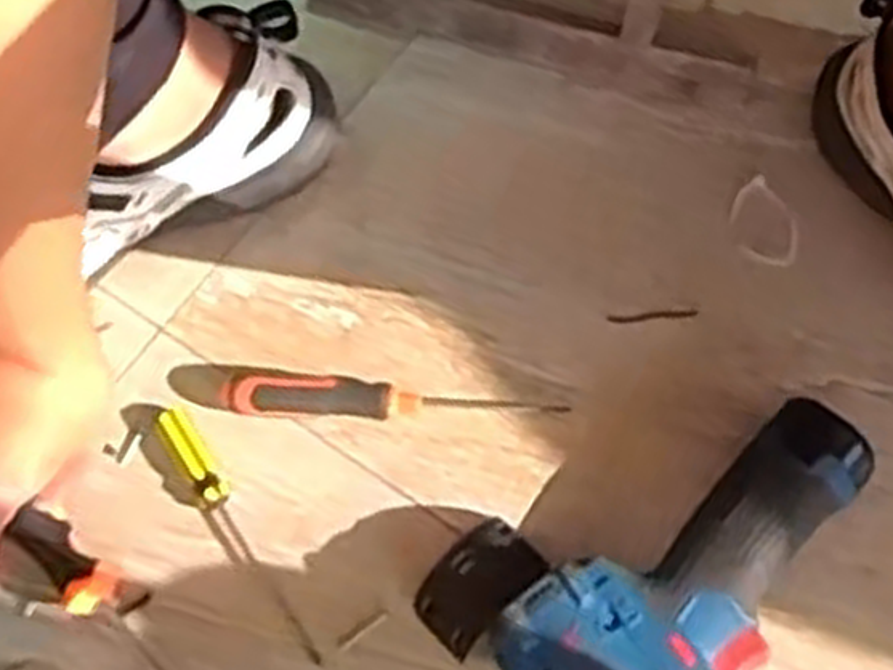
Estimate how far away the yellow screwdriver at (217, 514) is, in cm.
59.9
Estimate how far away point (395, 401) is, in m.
0.61
